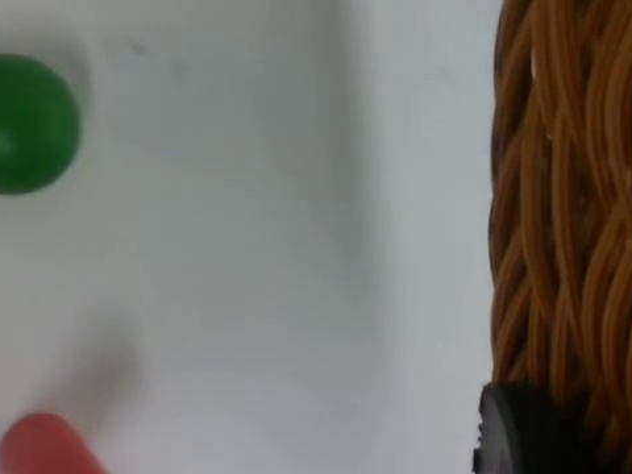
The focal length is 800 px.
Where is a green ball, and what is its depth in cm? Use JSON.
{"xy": [5, 125], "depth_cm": 24.6}
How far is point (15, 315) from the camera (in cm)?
28.7
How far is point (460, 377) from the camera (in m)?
0.381
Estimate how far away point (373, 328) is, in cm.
35.8
